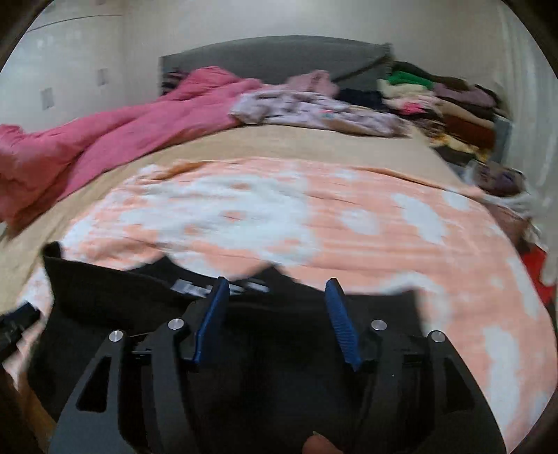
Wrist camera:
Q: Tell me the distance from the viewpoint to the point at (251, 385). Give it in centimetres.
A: The depth is 13.4 cm.
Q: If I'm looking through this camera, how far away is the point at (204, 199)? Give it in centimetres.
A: About 35.7 cm from the camera.
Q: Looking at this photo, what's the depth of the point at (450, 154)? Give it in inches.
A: Estimated at 39.9 in.
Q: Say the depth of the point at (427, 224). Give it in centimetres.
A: About 30.4 cm.
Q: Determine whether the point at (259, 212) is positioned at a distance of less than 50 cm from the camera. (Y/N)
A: Y
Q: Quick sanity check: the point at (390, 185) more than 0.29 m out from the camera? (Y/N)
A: Y
